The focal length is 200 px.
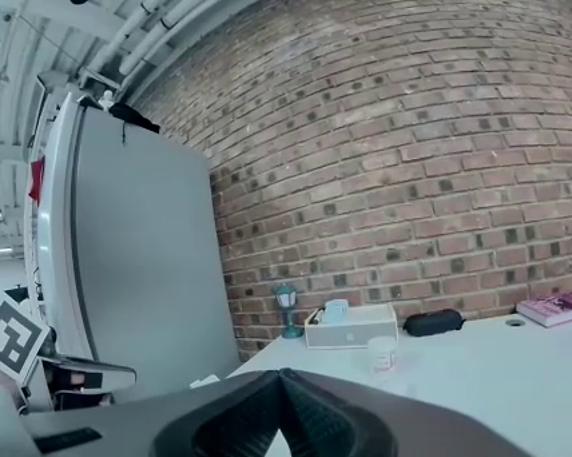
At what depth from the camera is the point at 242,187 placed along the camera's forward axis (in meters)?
0.815

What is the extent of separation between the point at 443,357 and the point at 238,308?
28.30 inches

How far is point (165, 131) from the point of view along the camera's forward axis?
43.38 inches

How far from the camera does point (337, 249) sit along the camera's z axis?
2.099 ft

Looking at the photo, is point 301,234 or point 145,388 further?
point 301,234

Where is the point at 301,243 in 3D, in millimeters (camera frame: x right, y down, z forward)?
(53, 52, 692)

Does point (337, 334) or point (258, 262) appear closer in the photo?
point (337, 334)

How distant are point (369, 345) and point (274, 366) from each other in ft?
0.801

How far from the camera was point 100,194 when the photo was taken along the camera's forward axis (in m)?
0.408

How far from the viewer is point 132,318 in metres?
0.395

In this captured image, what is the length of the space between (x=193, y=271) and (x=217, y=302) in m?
0.151

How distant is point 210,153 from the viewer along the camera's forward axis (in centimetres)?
91.1

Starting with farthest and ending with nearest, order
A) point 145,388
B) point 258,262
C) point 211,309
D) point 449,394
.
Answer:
1. point 258,262
2. point 211,309
3. point 145,388
4. point 449,394

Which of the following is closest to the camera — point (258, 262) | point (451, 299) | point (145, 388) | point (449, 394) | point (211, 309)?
point (449, 394)

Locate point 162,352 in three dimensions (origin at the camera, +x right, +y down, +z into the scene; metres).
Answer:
(-0.342, 0.324, 0.430)

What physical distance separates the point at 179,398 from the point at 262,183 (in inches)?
29.88

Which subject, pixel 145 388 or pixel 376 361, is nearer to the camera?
pixel 376 361

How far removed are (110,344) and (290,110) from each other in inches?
36.43

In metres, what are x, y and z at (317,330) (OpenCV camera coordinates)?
(0.086, 0.269, 0.490)

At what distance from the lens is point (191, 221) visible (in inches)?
26.39

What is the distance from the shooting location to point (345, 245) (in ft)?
2.068

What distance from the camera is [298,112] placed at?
738mm

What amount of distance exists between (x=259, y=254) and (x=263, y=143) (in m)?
0.433
